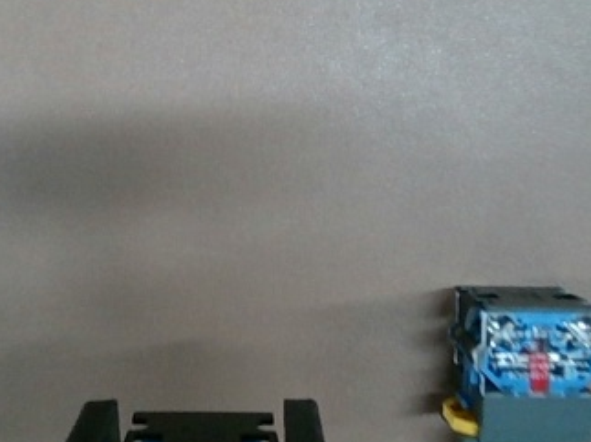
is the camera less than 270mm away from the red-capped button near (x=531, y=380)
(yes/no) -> Yes
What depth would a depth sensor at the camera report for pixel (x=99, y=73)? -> 204mm
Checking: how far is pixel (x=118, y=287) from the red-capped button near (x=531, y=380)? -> 121mm
